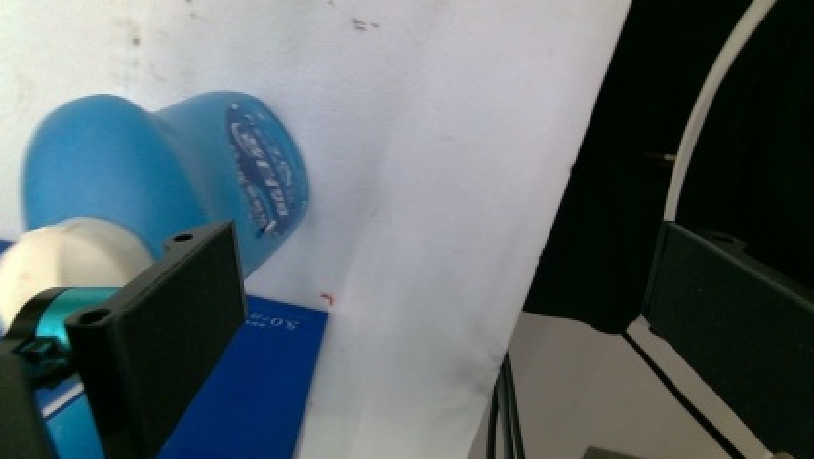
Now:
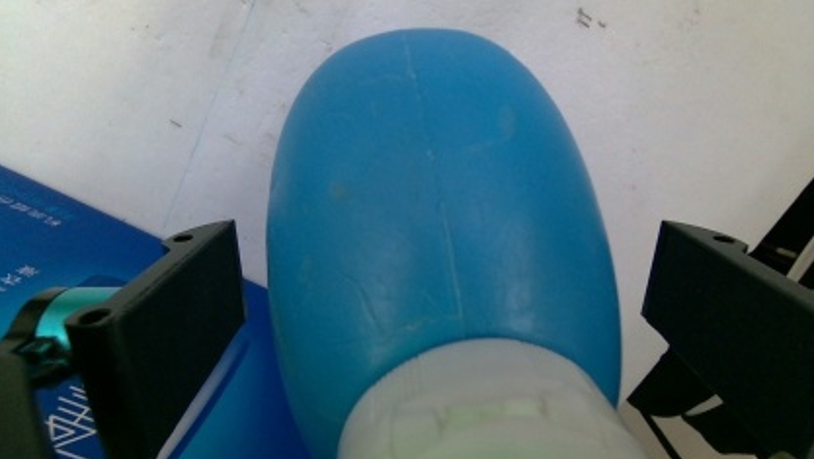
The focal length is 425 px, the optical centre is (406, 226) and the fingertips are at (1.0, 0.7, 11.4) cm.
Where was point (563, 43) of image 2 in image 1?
[352, 47]
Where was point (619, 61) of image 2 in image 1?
[400, 47]
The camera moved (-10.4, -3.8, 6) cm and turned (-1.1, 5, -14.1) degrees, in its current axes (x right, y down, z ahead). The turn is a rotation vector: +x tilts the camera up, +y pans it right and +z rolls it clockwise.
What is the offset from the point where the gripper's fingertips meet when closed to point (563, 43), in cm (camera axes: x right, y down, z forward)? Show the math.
In image 1: (352, 47)
Lens distortion: small
Without the rotation = (352, 47) rotated by (1.1, -5, 14.1) degrees = (361, 23)
Parallax in x = 361 − 563 = -202 px
Pixels from centre = 361 − 406 = -45 px
Depth = (focal length × move right − pixels from centre × move ahead) / parallax = (425 × (-10.4) − (-45) × 6) / (-202) = (-4420 − (-270)) / (-202) = -4150 / (-202) = 20.5 cm
Right of the camera = (x − centre x) × depth / focal length = (563 − 406) × 20.5 / 425 = 7.6 cm
Down from the camera = (y − centre y) × depth / focal length = (43 − 226) × 20.5 / 425 = -8.8 cm
From the fingertips = (right, down, depth) − fingertips = (7.6, -8.8, 20.5) − (1.0, 0.7, 11.4) = (6.6, -9.5, 9.1) cm
Between the fingers? no
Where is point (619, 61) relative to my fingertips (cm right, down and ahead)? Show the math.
In image 1: (400, 47)
Lens distortion: small
Without the rotation = (400, 47) rotated by (1.1, -5, 14.1) degrees = (408, 37)
Parallax in x = 408 − 619 = -211 px
Pixels from centre = 408 − 406 = 2 px
Depth = (focal length × move right − pixels from centre × move ahead) / parallax = (425 × (-10.4) − 2 × 6) / (-211) = (-4420 − 12) / (-211) = -4432 / (-211) = 21.0 cm
Right of the camera = (x − centre x) × depth / focal length = (619 − 406) × 21.0 / 425 = 10.5 cm
Down from the camera = (y − centre y) × depth / focal length = (61 − 226) × 21.0 / 425 = -8.2 cm
From the fingertips = (right, down, depth) − fingertips = (10.5, -8.2, 21.0) − (1.0, 0.7, 11.4) = (9.5, -8.9, 9.6) cm
Between the fingers? no
